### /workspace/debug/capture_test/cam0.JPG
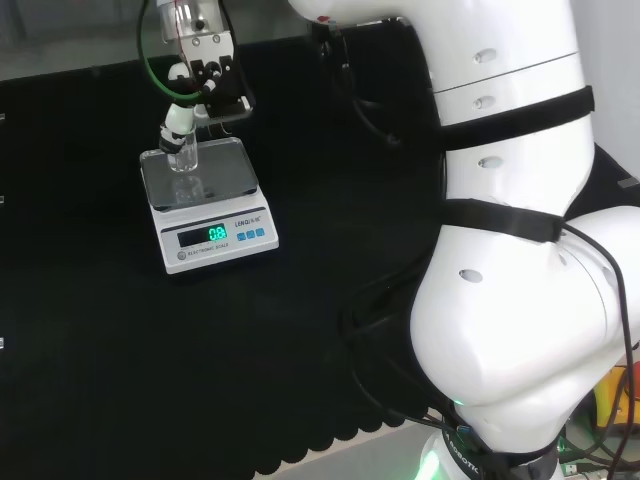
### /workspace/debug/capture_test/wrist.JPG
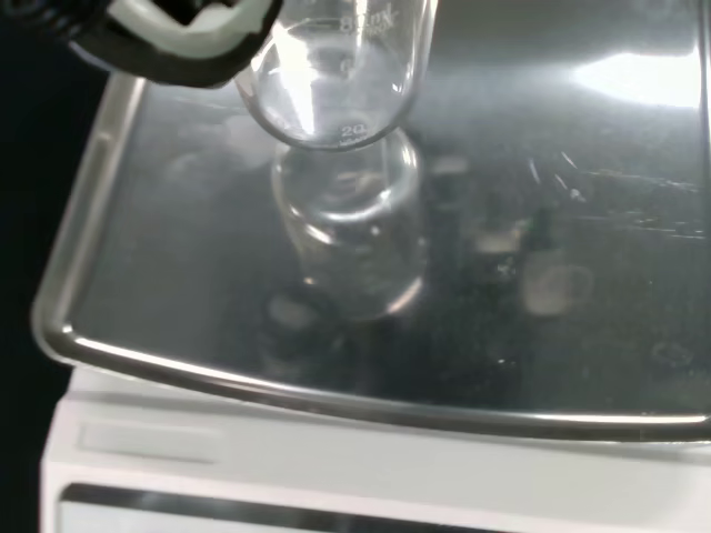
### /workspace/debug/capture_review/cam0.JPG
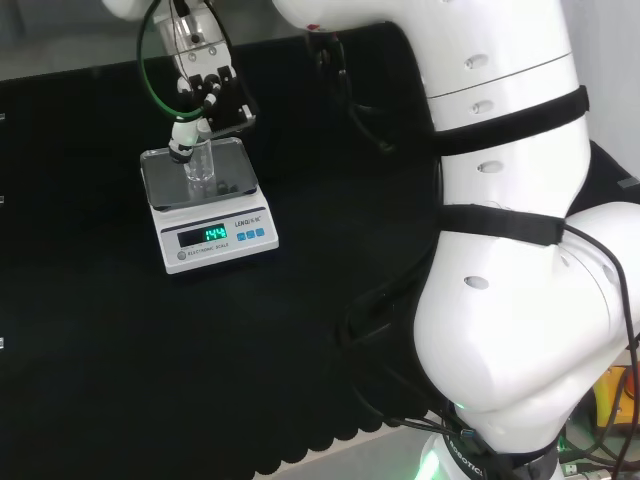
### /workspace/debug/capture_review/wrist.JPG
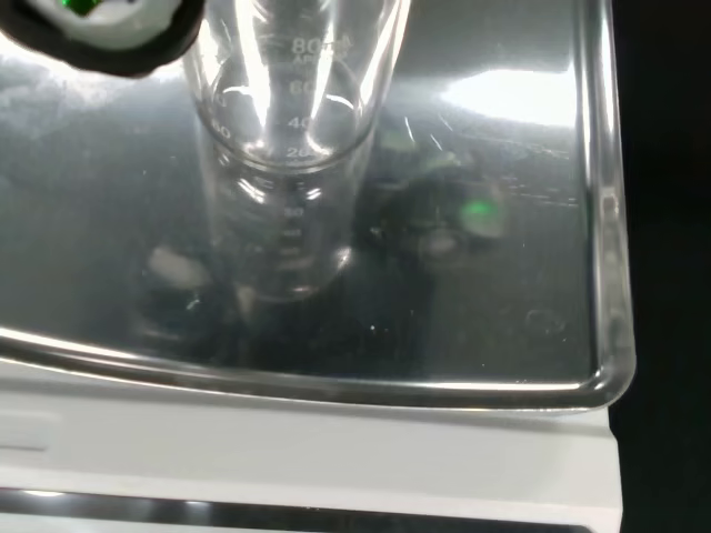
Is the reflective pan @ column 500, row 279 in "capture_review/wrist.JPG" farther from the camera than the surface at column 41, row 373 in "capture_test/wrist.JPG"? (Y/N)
N
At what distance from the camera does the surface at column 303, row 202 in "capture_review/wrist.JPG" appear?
174 millimeters
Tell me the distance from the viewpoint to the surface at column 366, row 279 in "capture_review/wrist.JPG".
168 millimeters
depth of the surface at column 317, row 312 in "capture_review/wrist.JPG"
163 millimeters
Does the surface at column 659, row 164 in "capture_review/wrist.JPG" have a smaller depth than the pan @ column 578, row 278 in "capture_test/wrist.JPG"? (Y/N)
N
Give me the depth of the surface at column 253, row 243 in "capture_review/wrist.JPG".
168 millimeters
